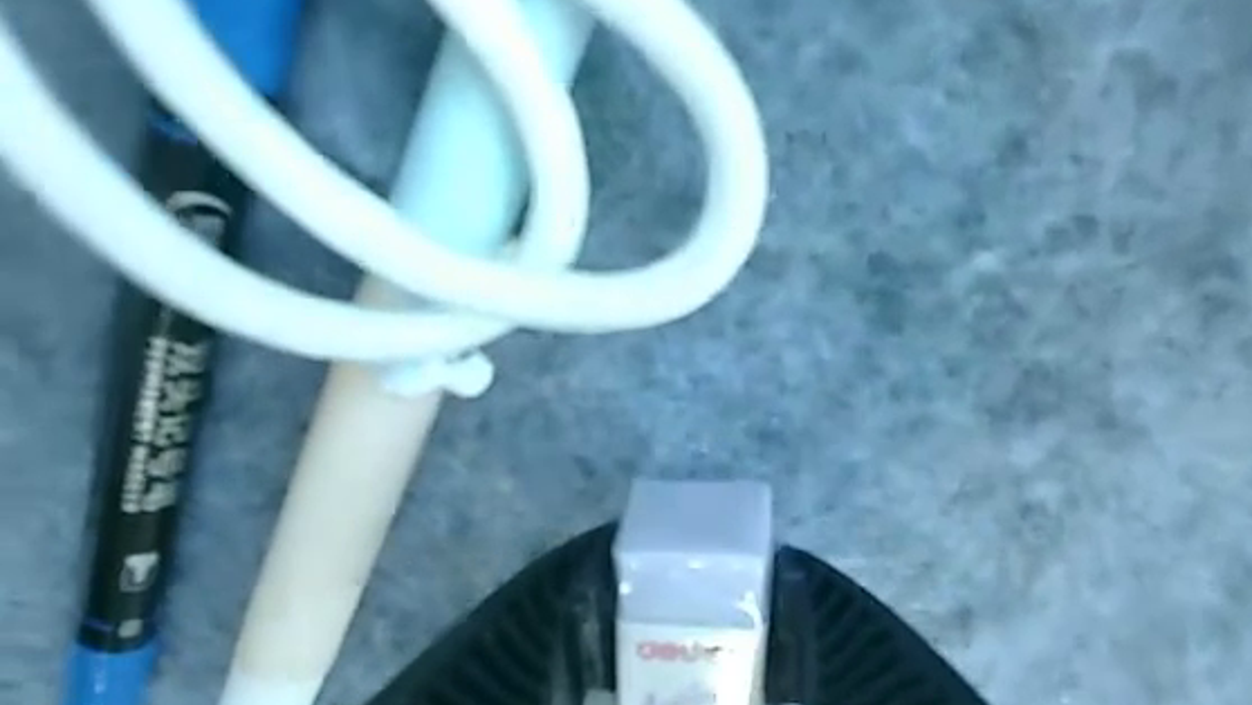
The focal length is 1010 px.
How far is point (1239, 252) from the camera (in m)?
0.109
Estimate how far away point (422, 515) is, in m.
0.128
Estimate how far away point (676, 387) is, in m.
0.119
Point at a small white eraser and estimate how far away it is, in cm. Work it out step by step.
Location: (689, 694)
Opposite edges: (615, 694), (761, 694)
Size in pixels = 761 − 615 = 146 px
Real size ≈ 1.7 cm
Depth = focal length × real size ÷ size in pixels = 1010 × 1.7 ÷ 146 = 11.8 cm
